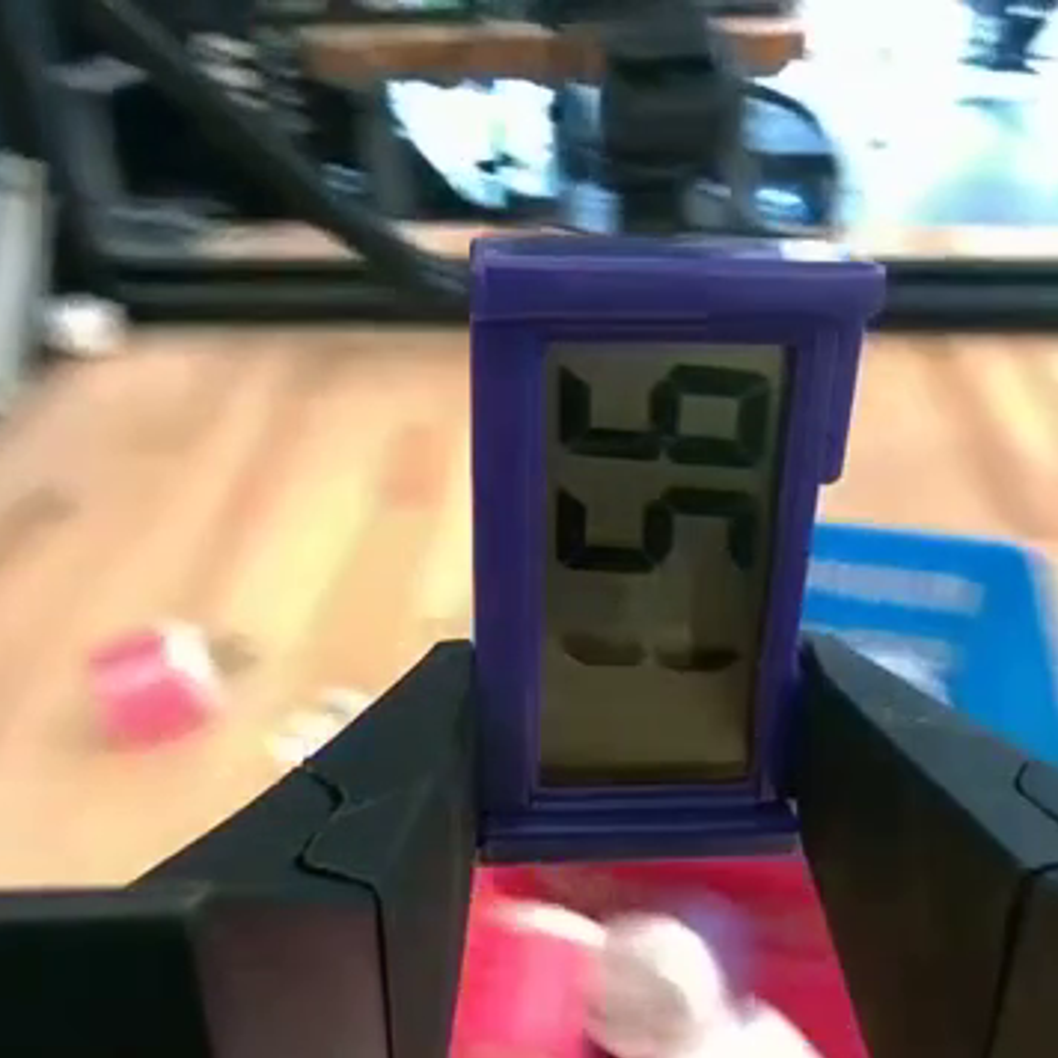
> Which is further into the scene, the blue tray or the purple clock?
The blue tray.
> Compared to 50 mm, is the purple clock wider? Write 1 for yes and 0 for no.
0
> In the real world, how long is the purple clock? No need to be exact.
Approx. 59 mm.
